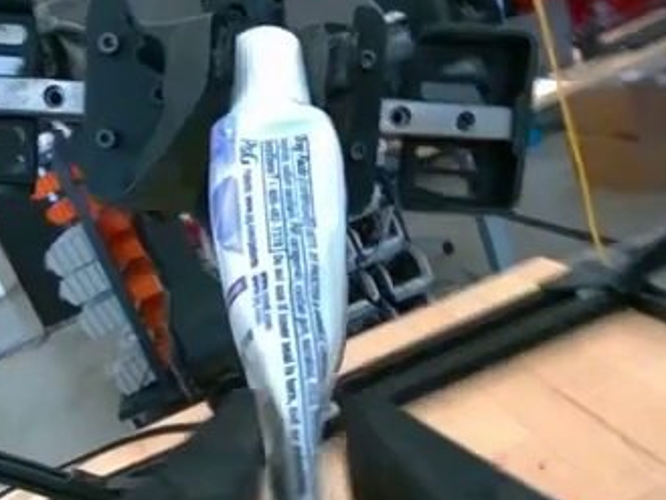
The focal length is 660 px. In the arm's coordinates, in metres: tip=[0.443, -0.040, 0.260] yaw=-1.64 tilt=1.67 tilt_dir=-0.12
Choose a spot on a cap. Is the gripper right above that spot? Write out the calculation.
Cap: pixel (272, 69)
Going straight down, the gripper lands at: (300, 415)
Error right in the image ≈ 0.018 m (as if seen from straight overhead; perspective puts the point's pixel left of the landing spot)
Error up in the image ≈ 0.018 m
Image right, in the arm's axes = (cos(yaw), sin(yaw)) = (cos(-1.64), sin(-1.64)) = (-0.069, -0.998)
Image up, in the arm's axes = (-sin(yaw), cos(yaw)) = (0.998, -0.069)
Move = error right × image right + error up × image up = 0.018 × (-0.069, -0.998) + 0.018 × (0.998, -0.069) = (0.017, -0.019) m
New position = tip + move = (0.443, -0.040) + (0.017, -0.019) = (0.460, -0.059) m
Distance to move = √(0.017² + (-0.019)²) = 0.025 m
Lined up (within 0.02 m)? 0.025 ≥ 0.02, so no
